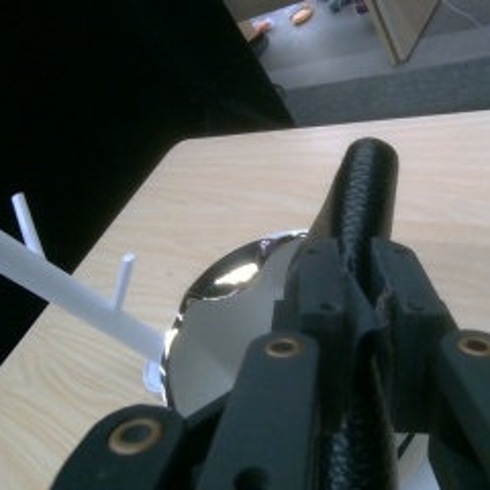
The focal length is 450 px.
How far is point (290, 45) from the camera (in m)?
2.34
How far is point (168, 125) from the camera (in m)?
1.25
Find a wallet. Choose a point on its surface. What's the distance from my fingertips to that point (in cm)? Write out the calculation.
Where the fingertips would meet: pixel (346, 270), depth ≈ 11.2 cm
Wallet: pixel (360, 205), depth ≈ 14.7 cm
Forward = object depth - fingertip depth = 14.7 - 11.2 = 3.5 cm
Right of the fingertips ≈ 0.7 cm
Down from the fingertips ≈ -2.0 cm
Distance = sqrt(forward^2 + right^2 + down^2) = sqrt(3.5^2 + 0.7^2 + (-2.0)^2) = 4.1 cm
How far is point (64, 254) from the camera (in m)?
1.01
